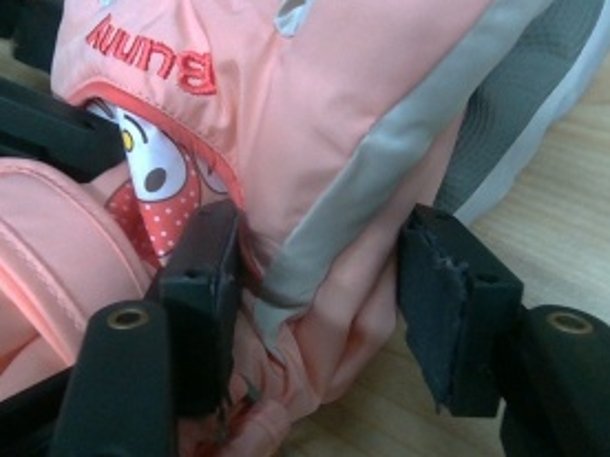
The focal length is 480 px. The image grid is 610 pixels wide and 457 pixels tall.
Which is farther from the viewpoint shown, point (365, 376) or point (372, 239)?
point (365, 376)

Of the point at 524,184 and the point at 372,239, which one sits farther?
the point at 524,184

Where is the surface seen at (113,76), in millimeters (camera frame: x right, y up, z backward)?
(-47, 38, -115)

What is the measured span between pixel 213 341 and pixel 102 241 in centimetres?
3.0

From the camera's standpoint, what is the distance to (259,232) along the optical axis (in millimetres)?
90

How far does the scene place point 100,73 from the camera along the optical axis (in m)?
0.117

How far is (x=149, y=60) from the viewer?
0.106 metres

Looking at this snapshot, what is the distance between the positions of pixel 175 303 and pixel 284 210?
0.087ft

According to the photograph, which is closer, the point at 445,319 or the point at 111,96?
the point at 445,319

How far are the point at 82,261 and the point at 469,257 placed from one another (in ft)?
0.209

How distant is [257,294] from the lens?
92 millimetres

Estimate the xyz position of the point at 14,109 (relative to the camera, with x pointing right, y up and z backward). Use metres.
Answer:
(-0.066, 0.027, -0.104)

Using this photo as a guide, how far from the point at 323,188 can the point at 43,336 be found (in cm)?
5.2

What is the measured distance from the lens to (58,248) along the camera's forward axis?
0.259ft

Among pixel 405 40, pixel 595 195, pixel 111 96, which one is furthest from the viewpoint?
pixel 595 195

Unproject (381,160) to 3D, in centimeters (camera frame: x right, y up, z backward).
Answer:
(1.2, 1.1, -7.7)

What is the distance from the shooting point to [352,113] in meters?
0.076

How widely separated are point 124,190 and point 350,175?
1.83 inches

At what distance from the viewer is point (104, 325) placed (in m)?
0.063

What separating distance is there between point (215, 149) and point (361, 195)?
0.031 meters

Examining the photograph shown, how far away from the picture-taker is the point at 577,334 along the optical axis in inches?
2.66

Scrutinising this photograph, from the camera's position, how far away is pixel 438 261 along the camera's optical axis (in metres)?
0.079

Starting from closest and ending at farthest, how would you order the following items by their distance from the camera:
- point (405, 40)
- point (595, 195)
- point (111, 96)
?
point (405, 40) → point (111, 96) → point (595, 195)
